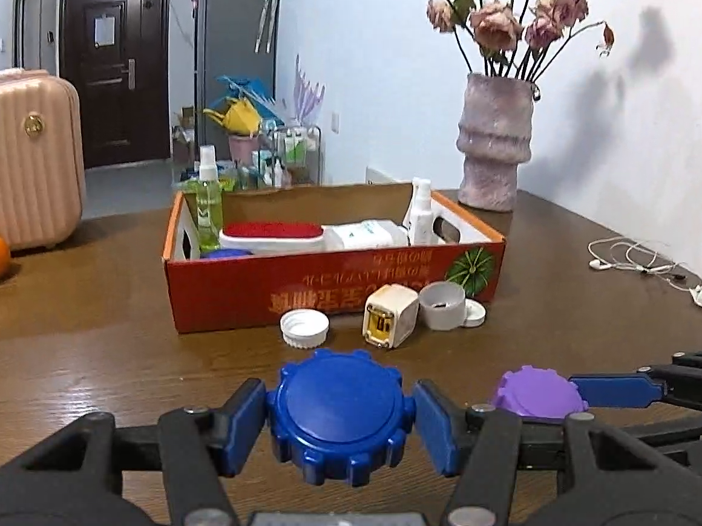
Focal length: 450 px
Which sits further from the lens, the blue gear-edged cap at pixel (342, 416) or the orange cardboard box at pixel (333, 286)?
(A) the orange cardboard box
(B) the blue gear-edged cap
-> A
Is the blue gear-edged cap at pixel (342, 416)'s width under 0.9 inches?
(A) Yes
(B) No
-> B
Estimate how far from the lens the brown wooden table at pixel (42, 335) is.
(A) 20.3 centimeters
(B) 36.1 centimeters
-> B
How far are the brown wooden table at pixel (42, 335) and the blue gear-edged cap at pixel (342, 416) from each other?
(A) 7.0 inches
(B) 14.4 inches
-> B
